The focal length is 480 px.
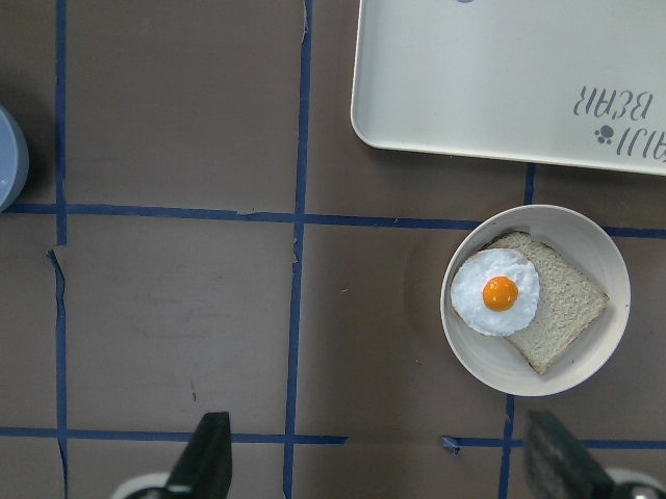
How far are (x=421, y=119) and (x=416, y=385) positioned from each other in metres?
0.284

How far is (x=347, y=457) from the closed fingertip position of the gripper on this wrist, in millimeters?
406

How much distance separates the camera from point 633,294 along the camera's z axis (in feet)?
1.725

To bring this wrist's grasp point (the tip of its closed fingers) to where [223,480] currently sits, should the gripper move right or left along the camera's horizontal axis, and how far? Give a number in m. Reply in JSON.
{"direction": "left", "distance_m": 0.045}

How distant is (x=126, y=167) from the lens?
1.606 feet

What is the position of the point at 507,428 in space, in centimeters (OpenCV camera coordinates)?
(18.8, 20.0, 53.3)

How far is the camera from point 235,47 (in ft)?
1.585

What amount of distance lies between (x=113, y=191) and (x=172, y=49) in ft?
0.509

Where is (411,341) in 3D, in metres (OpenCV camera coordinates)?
(0.080, 0.100, 0.519)

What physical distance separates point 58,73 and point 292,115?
0.236 meters

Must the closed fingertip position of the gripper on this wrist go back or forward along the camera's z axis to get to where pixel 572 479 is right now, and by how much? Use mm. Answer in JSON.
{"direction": "back", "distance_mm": 46}

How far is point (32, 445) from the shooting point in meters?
0.512

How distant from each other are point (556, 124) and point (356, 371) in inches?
13.23

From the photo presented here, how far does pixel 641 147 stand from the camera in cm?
51.0

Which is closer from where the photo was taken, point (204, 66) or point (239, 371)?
point (204, 66)

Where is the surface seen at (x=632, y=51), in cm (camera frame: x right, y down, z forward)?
(30.7, -20.6, 49.9)

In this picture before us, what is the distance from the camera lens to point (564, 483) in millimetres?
119

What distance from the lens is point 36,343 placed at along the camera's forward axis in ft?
1.648

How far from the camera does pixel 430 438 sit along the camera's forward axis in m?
0.530

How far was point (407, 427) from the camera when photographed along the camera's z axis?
1.732 feet

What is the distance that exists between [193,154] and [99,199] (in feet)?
0.348

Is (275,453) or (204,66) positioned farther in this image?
(275,453)

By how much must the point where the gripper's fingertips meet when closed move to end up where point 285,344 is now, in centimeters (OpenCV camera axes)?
(-6.7, 4.4, 35.3)

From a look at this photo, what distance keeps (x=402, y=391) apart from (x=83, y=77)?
462 mm
